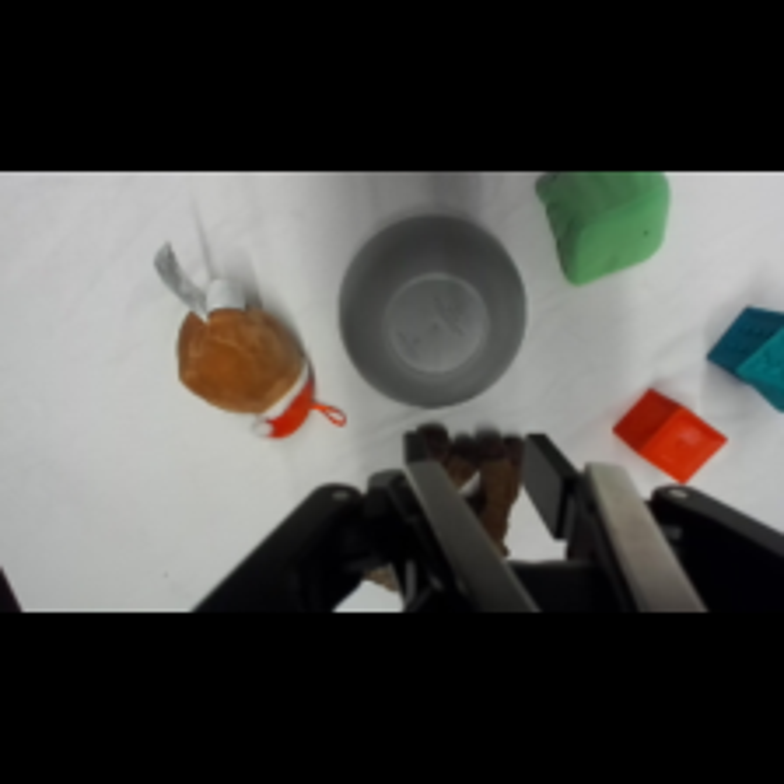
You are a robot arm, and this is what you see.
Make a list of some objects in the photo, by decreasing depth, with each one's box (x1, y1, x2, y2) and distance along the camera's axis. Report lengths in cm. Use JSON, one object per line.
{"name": "brown stuffed toy", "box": [368, 427, 525, 592], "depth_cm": 41.3}
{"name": "red block", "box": [616, 392, 728, 483], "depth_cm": 38.1}
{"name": "green block", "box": [536, 172, 672, 284], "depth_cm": 33.9}
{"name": "gray bowl", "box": [340, 217, 525, 410], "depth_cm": 33.9}

